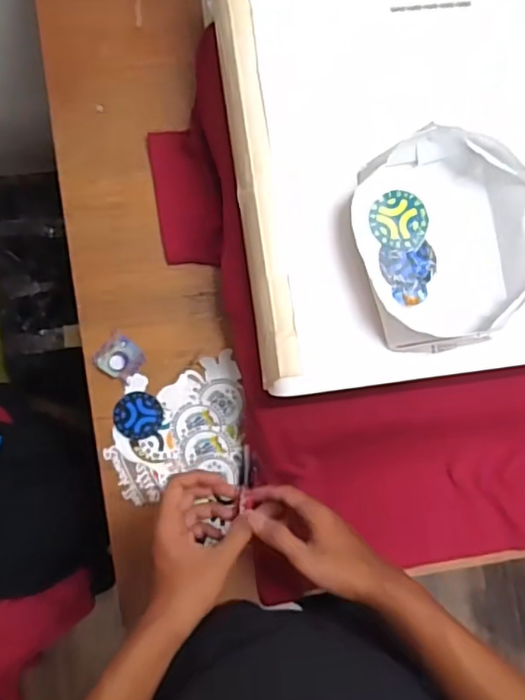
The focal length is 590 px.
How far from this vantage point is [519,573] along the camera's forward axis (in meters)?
1.474

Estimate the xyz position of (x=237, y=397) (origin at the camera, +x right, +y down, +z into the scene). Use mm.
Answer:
(-30, 60, 703)

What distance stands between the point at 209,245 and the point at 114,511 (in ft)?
1.094

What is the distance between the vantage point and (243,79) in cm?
60.3

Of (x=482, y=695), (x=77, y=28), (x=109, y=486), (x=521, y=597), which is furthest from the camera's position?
(x=521, y=597)

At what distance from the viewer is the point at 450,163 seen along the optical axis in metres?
0.589

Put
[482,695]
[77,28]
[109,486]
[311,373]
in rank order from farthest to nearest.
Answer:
[77,28] > [109,486] > [311,373] > [482,695]

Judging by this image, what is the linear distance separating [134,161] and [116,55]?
0.421 ft

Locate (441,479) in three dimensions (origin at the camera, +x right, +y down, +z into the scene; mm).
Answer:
(218, 160, 711)

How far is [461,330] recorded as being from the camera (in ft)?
1.878

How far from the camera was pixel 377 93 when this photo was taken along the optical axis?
24.33 inches

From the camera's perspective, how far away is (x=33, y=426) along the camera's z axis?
2.900ft

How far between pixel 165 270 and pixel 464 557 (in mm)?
510

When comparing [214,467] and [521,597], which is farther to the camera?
[521,597]

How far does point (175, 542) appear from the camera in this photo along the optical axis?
1.675ft

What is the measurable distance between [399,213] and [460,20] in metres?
0.209

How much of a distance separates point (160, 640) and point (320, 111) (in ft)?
1.663

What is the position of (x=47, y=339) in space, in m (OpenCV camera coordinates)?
(-0.449, -0.017, 1.246)

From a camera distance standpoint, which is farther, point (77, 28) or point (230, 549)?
point (77, 28)

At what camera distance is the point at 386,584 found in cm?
49.6

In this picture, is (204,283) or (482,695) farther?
(204,283)

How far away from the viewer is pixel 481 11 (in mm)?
631

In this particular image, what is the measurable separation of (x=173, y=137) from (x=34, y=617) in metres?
0.690
